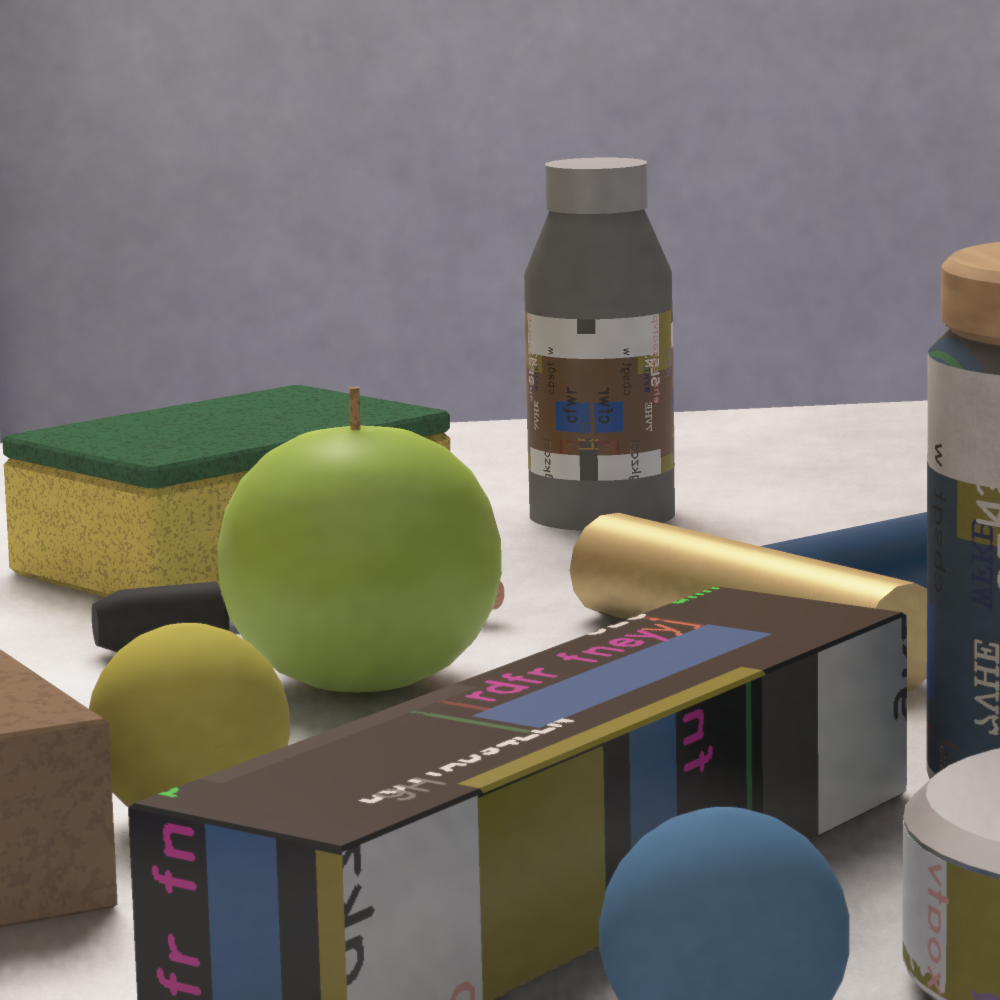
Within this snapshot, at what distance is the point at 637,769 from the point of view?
640mm

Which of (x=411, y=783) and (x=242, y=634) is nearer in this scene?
(x=411, y=783)

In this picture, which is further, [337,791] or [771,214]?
[771,214]

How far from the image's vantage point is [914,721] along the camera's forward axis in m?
0.784

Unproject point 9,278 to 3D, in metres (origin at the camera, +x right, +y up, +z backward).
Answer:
(-0.315, 0.142, -2.177)

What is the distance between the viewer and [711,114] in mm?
2212

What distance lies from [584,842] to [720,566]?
22.2cm

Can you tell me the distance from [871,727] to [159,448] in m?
0.278

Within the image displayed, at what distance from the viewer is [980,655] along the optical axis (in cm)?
69.2

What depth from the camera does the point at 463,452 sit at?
1.113m

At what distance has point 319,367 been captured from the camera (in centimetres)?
221.4

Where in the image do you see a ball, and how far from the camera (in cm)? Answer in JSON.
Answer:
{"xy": [187, 708], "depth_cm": 69.5}

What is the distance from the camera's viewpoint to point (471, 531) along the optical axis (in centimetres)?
80.1

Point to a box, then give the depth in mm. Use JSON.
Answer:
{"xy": [511, 803], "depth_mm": 607}

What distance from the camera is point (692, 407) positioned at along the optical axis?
2.250 metres

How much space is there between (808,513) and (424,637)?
0.240 m

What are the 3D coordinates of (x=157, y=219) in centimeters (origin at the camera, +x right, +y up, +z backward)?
(-22.0, 18.0, -218.1)

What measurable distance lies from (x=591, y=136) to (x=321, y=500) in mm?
1438

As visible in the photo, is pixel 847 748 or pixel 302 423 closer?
pixel 847 748
